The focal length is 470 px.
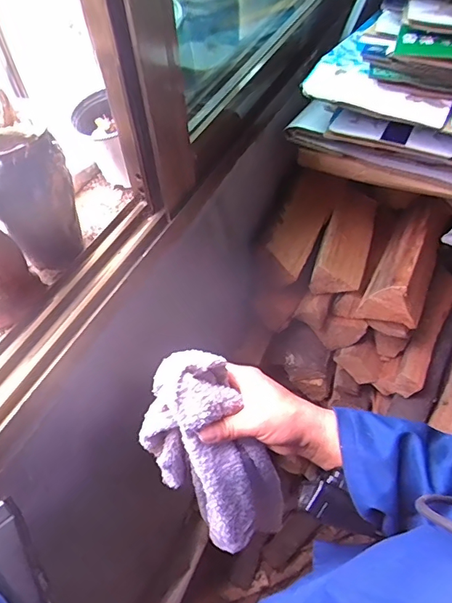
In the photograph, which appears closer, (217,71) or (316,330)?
(217,71)

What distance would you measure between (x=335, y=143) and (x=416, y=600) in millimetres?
503

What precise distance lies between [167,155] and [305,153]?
0.828 ft

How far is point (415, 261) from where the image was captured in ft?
2.191

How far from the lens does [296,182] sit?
2.355 ft

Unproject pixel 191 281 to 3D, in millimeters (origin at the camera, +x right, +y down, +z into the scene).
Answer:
(-45, -26, 621)

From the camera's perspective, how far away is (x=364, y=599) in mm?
271

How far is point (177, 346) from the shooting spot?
26.53 inches

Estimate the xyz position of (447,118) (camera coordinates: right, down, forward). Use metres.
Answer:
(0.251, -0.207, 0.547)

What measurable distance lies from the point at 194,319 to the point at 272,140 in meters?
0.268

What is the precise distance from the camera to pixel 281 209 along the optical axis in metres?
0.713

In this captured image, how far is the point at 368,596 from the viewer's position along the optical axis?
27.0 centimetres

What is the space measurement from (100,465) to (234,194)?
0.449 meters

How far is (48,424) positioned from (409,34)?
66.1cm

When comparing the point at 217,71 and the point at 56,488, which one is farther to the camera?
the point at 56,488

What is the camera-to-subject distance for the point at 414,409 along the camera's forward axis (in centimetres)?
76.1

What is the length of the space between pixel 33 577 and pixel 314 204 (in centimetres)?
62.0

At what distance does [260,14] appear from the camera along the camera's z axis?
2.344 ft

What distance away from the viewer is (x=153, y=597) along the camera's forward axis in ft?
2.846

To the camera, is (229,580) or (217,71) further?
(229,580)

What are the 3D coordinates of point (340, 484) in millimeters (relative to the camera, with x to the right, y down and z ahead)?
(101, 162, 419)

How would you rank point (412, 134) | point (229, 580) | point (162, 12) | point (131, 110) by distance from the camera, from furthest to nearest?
point (229, 580) > point (412, 134) > point (131, 110) > point (162, 12)

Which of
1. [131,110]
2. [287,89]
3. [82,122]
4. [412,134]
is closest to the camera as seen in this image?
[131,110]
